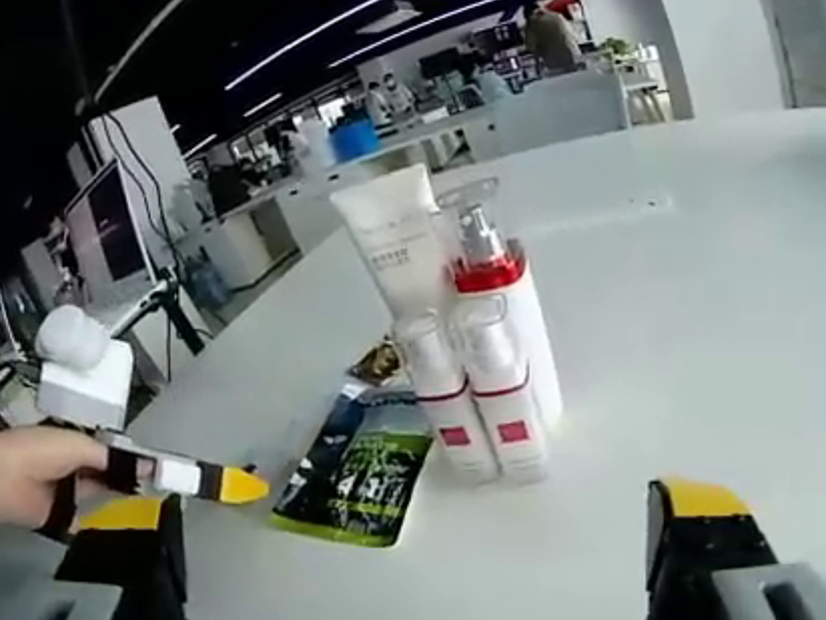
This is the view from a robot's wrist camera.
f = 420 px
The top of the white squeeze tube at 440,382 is 0.117 m above the table.
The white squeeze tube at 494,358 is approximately 0.030 m in width.
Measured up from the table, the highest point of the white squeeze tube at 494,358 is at 0.118 m.
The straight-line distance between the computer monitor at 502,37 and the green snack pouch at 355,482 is 5.054 m.
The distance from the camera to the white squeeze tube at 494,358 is 0.194 m.
